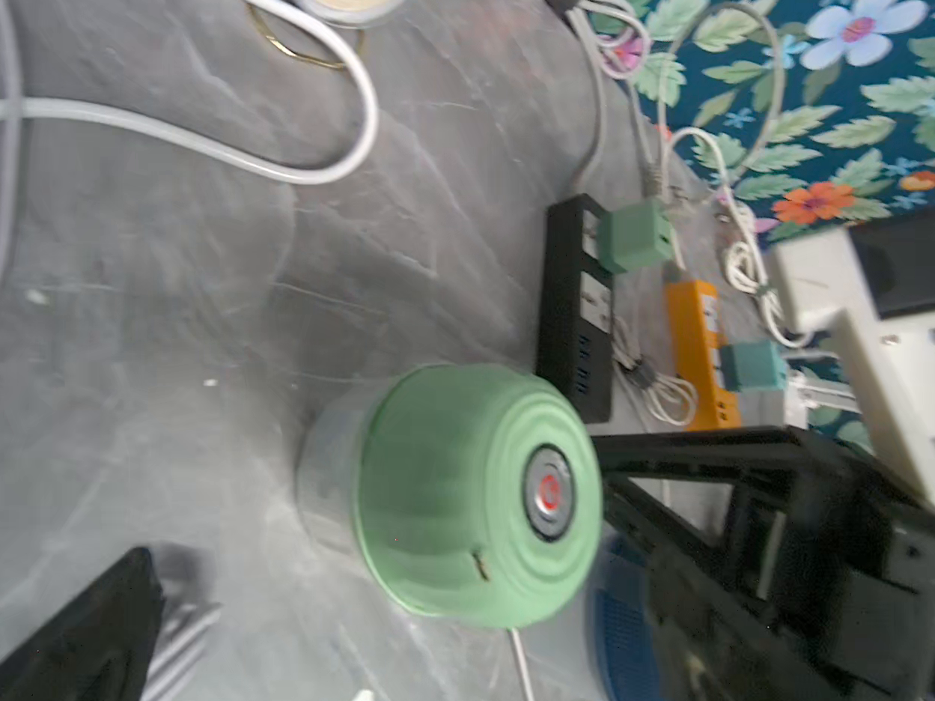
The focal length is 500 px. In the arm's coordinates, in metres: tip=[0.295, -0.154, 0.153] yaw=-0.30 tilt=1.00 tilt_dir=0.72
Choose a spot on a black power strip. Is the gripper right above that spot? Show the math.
Black power strip: pixel (578, 295)
Spot straight below the gripper: (185, 522)
Offset right in the picture ~ 0.234 m
Offset up in the picture ~ 0.126 m
Picture right, in the arm's axes = (cos(yaw), sin(yaw)) = (cos(-0.30), sin(-0.30)) = (0.955, -0.296)
Picture up, in the arm's axes = (-sin(yaw), cos(yaw)) = (0.296, 0.955)
Move = offset right * picture right + offset up * picture up = 0.234 * (0.955, -0.296) + 0.126 * (0.296, 0.955) = (0.261, 0.051) m
New position = tip + move = (0.295, -0.154) + (0.261, 0.051) = (0.556, -0.103) m
Length of the move = sqrt(0.261**2 + 0.051**2) = 0.266 m
Lined up (within 0.02 m)? 0.266 >= 0.02, so no
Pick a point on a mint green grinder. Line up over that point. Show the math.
Mint green grinder: pixel (448, 473)
Spot straight below the gripper: (185, 522)
Offset right in the picture ~ 0.036 m
Offset up in the picture ~ 0.016 m
Picture right, in the arm's axes = (cos(yaw), sin(yaw)) = (cos(-0.30), sin(-0.30)) = (0.955, -0.296)
Picture up, in the arm's axes = (-sin(yaw), cos(yaw)) = (0.296, 0.955)
Move = offset right * picture right + offset up * picture up = 0.036 * (0.955, -0.296) + 0.016 * (0.296, 0.955) = (0.039, 0.005) m
New position = tip + move = (0.295, -0.154) + (0.039, 0.005) = (0.334, -0.149) m
Length of the move = sqrt(0.039**2 + 0.005**2) = 0.039 m
Lined up already (within 0.02 m)? 0.039 >= 0.02, so no
